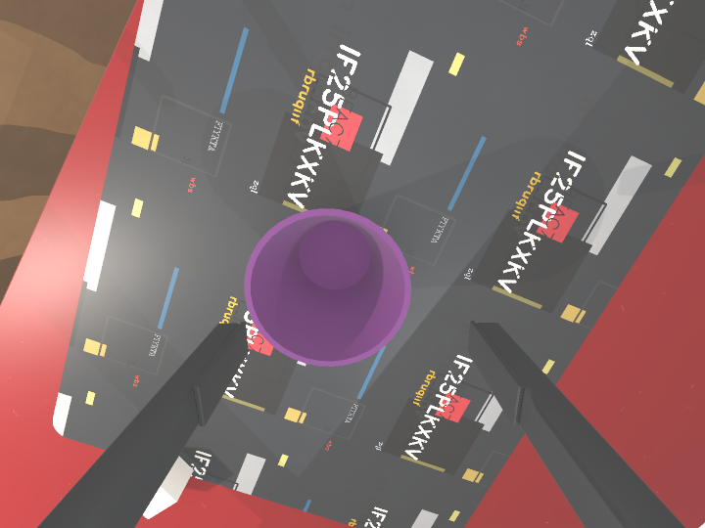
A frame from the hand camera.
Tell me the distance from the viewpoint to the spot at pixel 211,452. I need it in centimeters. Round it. 28 cm
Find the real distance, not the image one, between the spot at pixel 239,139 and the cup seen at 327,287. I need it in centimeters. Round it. 11 cm
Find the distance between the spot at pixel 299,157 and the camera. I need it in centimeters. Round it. 22 cm
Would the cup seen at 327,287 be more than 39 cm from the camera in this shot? nope
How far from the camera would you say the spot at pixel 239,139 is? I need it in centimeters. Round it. 22 cm
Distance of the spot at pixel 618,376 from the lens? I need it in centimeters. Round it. 26 cm
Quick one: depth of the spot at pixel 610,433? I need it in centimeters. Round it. 28 cm
